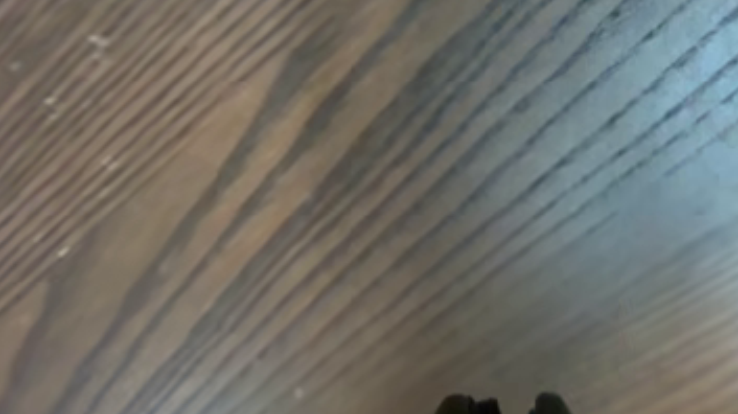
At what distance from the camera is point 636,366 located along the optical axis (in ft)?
0.688

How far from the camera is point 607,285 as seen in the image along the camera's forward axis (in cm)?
19.0

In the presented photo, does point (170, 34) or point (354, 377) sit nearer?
point (170, 34)

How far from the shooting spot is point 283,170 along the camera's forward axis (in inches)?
7.08

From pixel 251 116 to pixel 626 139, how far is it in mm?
92

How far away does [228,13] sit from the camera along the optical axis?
0.156 m

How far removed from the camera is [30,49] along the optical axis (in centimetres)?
16.8

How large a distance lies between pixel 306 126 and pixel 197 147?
0.093ft

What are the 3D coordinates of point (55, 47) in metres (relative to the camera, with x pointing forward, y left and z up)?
(0.167, 0.070, 0.036)

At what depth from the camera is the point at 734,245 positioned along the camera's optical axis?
0.177 metres

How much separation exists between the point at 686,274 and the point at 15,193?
7.23 inches

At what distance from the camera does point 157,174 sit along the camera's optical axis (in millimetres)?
185

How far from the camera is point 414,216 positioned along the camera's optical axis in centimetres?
18.4

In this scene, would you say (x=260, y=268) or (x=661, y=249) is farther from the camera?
(x=260, y=268)

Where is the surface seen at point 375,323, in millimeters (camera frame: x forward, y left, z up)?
(210, -3, -35)

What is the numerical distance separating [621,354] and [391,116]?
10.9cm

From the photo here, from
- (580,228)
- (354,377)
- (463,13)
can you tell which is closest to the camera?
(463,13)

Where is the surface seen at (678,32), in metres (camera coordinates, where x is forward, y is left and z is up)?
(0.144, -0.070, 0.040)

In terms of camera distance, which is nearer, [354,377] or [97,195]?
[97,195]

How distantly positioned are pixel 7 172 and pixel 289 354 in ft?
0.303

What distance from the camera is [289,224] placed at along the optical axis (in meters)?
0.190

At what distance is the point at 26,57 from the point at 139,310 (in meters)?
0.081

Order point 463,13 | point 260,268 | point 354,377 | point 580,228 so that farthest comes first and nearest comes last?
point 354,377
point 260,268
point 580,228
point 463,13
